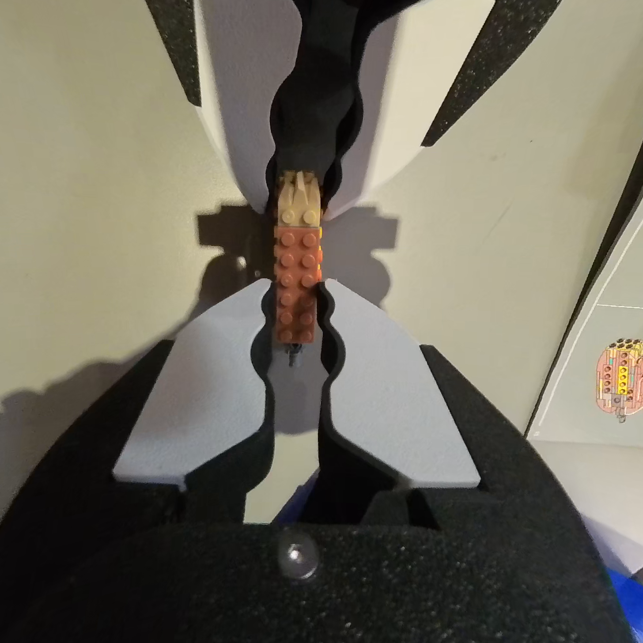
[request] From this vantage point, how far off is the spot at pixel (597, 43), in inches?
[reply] It's 6.0in away.
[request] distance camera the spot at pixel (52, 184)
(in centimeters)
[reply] It's about 15.4cm away.
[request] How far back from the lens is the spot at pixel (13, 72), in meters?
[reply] Close to 0.135m.
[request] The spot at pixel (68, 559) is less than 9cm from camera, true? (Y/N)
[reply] Y
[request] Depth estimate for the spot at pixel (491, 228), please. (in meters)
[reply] Estimated at 0.181m.
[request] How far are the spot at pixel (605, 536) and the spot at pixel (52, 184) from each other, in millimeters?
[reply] Close to 422mm.
